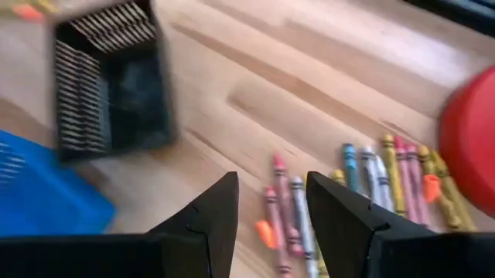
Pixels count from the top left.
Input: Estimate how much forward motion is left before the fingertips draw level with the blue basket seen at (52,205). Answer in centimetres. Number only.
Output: 13.1
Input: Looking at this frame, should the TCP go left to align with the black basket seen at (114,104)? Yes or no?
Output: Yes.
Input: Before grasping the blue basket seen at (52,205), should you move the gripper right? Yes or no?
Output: No.
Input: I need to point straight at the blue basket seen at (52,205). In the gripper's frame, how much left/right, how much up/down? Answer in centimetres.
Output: left by 23.0 and down by 10.7
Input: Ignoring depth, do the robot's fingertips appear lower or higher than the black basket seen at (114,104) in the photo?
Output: Lower.
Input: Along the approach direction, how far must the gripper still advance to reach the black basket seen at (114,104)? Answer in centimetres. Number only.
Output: 18.3
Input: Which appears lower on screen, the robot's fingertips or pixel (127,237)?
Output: Pixel (127,237).
